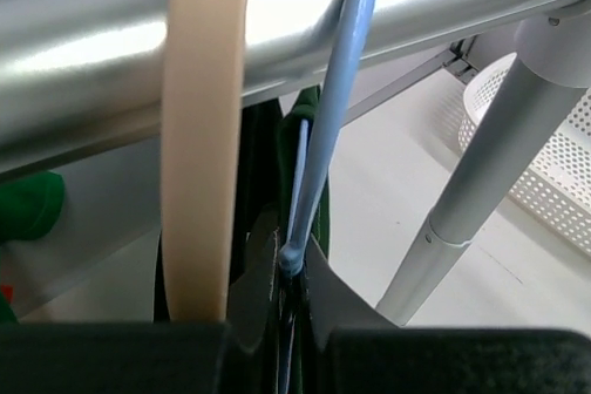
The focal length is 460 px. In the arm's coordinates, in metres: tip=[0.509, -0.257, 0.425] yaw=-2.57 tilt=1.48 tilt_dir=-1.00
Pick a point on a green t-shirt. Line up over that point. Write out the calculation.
Green t-shirt: at (25, 216)
Spot straight below the gripper: (290, 242)
Gap right in the picture ≈ -0.228 m
Gap up in the picture ≈ 0.136 m
Picture right, in the arm's axes = (cos(yaw), sin(yaw)) = (cos(-2.57), sin(-2.57)) = (-0.841, -0.541)
Picture up, in the arm's axes = (-sin(yaw), cos(yaw)) = (0.541, -0.841)
Move = gap right × picture right + gap up × picture up = -0.228 × (-0.841, -0.541) + 0.136 × (0.541, -0.841) = (0.265, 0.009) m
Goal = tip + move = (0.509, -0.257) + (0.265, 0.009) = (0.774, -0.248) m
Distance to move = √(0.265² + 0.009²) = 0.265 m
Lined up before the move (within 0.02 m)? 0.265 ≥ 0.02, so no
